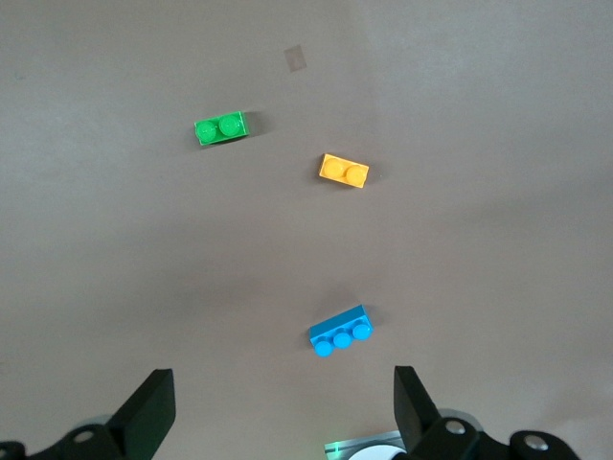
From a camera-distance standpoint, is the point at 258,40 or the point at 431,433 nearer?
the point at 431,433

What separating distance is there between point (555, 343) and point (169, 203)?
0.669m

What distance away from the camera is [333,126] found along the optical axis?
20.63 inches

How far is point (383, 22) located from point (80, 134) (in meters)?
0.444

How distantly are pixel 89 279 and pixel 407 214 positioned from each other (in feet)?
1.643

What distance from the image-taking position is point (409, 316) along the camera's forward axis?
60.4 centimetres

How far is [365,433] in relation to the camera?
26.10 inches

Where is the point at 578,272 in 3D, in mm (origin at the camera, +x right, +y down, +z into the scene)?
(431, 62, 590)

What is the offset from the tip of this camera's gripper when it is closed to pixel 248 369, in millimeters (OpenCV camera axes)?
(-92, 165, 458)

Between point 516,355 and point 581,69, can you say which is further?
point 516,355

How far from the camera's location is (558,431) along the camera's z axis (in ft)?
2.202

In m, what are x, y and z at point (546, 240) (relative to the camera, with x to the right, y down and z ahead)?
(0.370, 0.009, 0.574)

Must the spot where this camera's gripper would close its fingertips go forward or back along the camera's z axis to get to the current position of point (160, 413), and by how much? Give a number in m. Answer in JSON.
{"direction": "back", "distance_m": 0.027}

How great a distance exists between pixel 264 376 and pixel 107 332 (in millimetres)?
266

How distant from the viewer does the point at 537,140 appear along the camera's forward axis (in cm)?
53.5

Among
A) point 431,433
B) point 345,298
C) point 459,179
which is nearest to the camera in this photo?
point 431,433

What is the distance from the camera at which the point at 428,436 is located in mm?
104

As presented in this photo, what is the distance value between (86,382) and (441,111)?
2.335 feet

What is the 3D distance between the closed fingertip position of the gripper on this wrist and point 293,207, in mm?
402

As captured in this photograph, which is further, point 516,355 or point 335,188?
point 516,355

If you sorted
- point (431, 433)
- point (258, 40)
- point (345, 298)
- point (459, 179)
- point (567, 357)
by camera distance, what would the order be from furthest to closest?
point (567, 357)
point (345, 298)
point (459, 179)
point (258, 40)
point (431, 433)

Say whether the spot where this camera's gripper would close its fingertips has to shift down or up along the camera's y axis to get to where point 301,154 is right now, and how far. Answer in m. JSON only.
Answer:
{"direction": "up", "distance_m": 0.176}

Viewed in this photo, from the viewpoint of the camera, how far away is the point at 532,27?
49.6cm

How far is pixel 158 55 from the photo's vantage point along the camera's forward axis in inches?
19.44

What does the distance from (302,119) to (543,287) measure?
18.35 inches

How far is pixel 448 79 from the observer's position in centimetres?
51.0

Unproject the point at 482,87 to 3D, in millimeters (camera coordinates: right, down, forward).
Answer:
(241, -204, 514)
